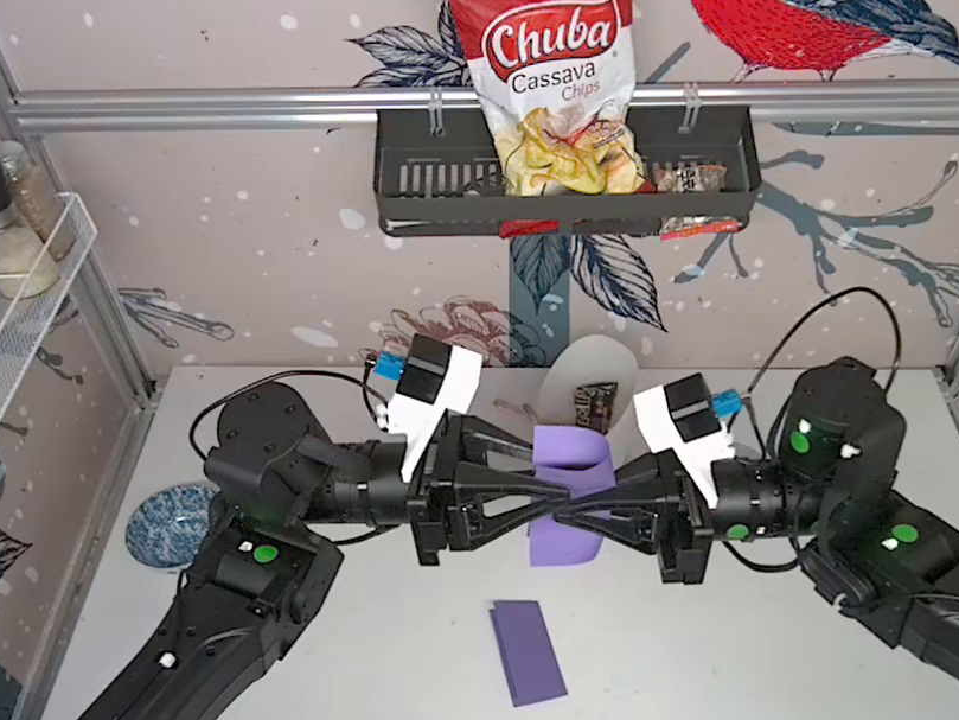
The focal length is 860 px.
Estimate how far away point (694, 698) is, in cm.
94.0
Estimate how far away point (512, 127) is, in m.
0.873
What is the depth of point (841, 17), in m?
0.922
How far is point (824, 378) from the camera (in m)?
0.562
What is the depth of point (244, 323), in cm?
121.7
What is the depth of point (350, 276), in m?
1.164
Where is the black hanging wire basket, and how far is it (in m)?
(702, 172), 0.925 m
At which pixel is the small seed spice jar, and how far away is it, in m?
(31, 199), 0.863 m
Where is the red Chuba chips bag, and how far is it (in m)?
(548, 38), 0.810 m
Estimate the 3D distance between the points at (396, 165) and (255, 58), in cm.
18.6
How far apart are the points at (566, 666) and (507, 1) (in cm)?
68.2
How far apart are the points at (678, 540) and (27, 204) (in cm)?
71.8
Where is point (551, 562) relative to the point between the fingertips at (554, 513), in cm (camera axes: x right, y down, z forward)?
0.0, 3.9, 2.5
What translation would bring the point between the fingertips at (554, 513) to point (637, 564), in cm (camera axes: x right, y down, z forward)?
6.0, 3.7, 0.4
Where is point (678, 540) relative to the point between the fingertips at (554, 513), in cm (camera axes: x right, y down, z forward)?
8.8, 1.9, -0.8
